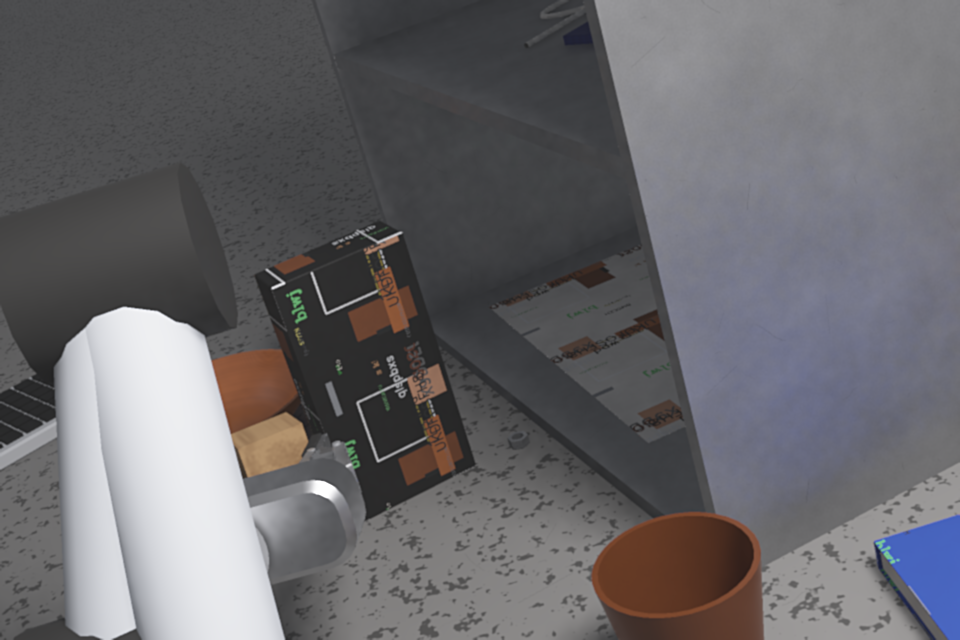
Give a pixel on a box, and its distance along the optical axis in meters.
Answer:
(369,363), 0.863 meters

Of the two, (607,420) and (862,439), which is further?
(607,420)

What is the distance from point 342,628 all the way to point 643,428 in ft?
0.772

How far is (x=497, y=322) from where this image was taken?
1.094m

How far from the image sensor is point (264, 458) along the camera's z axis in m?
0.781

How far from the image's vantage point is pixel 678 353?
675 mm

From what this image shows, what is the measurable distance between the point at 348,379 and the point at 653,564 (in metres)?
0.271

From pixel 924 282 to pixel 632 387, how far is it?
0.257 meters

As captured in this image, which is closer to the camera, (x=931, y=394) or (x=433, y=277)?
(x=931, y=394)

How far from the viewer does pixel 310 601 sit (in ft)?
2.710

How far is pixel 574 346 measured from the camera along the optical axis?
1.017 metres

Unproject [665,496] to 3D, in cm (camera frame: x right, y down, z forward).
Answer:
(11.1, 10.5, 80.3)

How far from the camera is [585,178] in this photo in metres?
1.166

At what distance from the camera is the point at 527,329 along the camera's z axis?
1.066m

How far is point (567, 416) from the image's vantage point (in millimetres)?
923

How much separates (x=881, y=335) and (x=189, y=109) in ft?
5.512

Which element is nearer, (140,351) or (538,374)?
(140,351)

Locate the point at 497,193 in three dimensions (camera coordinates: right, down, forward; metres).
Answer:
(0.015, -0.107, 1.136)
